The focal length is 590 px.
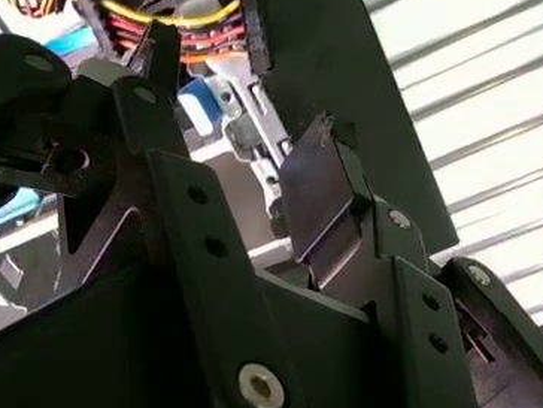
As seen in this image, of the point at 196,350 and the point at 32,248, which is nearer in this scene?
the point at 196,350

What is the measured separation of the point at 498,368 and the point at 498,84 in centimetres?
29.7

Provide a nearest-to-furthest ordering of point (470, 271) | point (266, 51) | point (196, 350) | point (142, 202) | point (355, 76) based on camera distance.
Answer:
point (196, 350), point (142, 202), point (470, 271), point (266, 51), point (355, 76)

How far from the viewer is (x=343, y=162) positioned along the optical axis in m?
0.135

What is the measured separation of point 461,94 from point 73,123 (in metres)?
0.320

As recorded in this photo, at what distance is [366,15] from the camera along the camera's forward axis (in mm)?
169

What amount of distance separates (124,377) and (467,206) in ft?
1.269

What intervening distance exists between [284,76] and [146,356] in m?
0.121

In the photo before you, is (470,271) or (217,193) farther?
(470,271)

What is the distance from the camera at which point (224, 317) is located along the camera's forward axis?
0.072 meters

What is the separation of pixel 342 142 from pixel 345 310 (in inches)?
2.21

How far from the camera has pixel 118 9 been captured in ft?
0.524

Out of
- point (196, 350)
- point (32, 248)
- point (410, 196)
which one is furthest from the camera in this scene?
point (32, 248)

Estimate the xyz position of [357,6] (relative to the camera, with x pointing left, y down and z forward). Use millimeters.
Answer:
(-24, -56, 167)

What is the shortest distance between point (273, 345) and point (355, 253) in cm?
4.7

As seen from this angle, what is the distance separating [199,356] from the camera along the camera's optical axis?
0.217 feet

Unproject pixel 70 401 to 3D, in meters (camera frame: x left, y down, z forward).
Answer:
(0.021, 0.021, 0.062)

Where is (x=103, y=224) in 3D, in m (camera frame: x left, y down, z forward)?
(0.028, 0.004, 0.098)

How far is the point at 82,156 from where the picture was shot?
0.104 metres

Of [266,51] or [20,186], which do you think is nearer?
[20,186]

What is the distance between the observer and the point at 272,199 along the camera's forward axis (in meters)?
0.219

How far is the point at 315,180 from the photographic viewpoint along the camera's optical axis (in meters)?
0.140

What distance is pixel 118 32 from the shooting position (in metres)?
0.167
